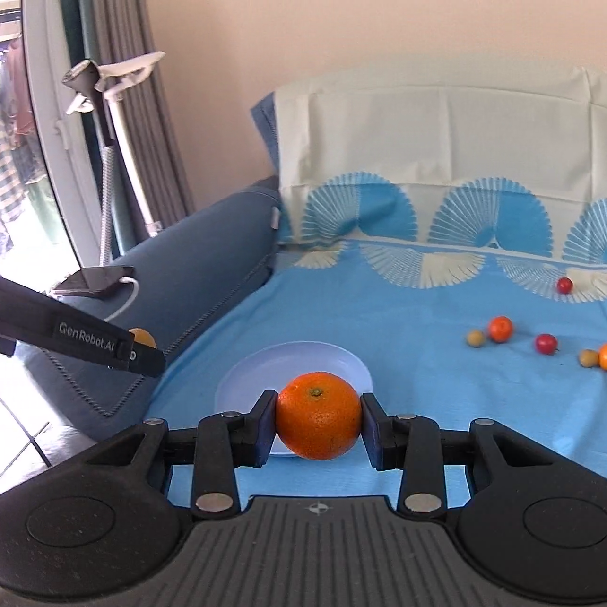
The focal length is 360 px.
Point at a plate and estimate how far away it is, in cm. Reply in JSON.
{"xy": [276, 364], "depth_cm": 49.4}
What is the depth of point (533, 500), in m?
0.052
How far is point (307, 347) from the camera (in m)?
0.502
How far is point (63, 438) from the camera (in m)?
0.340
